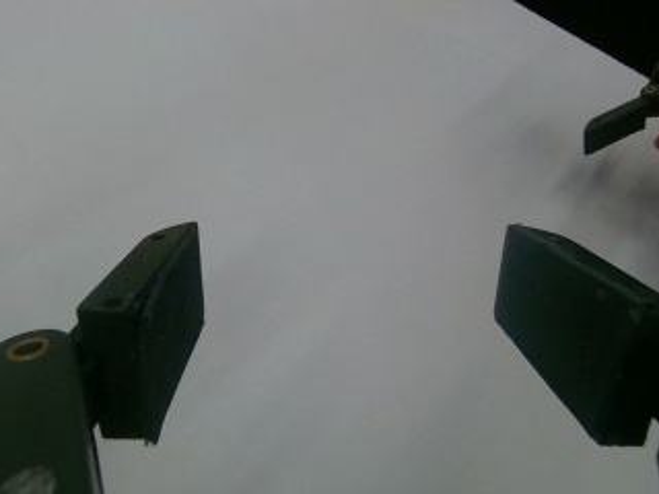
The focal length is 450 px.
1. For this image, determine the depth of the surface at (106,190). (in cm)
About 22.2 centimetres.
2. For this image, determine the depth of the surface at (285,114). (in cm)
About 28.9 centimetres.
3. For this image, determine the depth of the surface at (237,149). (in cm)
About 26.1 centimetres.
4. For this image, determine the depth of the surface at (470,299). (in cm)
About 24.8 centimetres.
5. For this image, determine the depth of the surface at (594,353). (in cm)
About 7.7 centimetres.
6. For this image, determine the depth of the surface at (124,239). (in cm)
About 21.0 centimetres.
